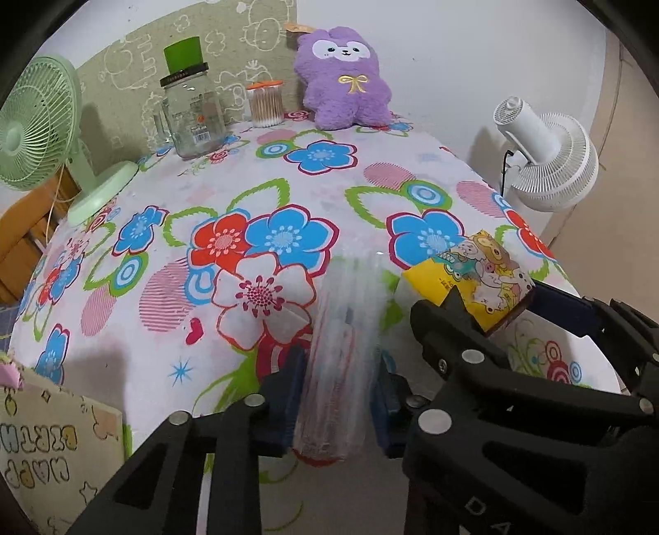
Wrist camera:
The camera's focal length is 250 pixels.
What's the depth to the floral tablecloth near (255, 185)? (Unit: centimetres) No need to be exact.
23 cm

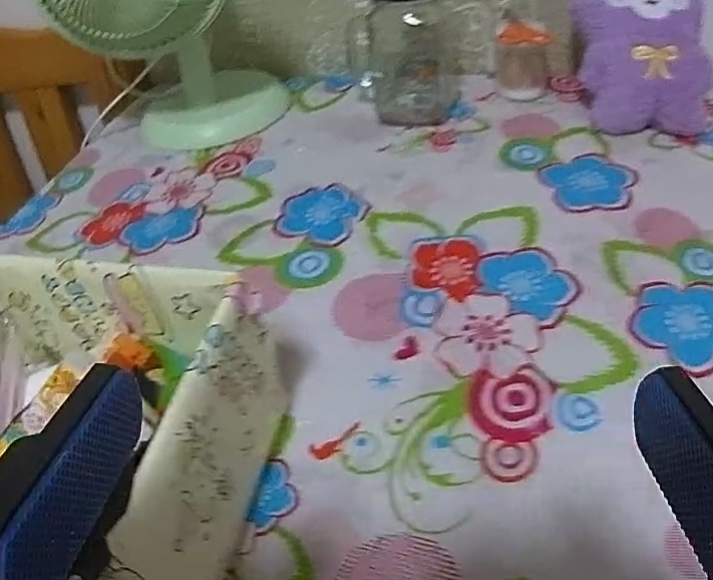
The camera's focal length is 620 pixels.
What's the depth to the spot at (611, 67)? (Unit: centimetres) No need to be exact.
51 cm

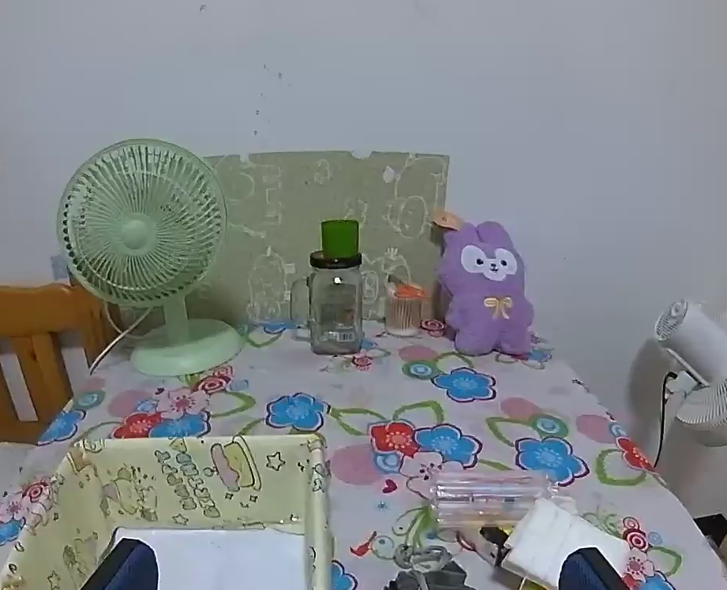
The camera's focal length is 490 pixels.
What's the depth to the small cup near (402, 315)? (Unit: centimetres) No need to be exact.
75 cm

